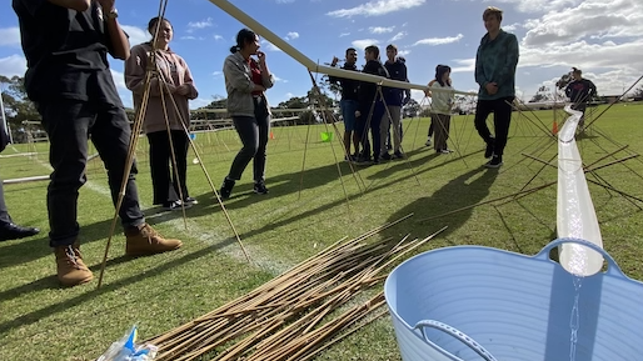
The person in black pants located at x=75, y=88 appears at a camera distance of 77.2 in.
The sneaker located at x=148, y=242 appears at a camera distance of 92.0 in.
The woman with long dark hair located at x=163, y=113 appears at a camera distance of 124.1 in.
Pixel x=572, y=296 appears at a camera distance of 53.7 in.
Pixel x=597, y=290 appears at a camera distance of 51.6 in.
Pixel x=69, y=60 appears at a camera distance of 76.9 in.
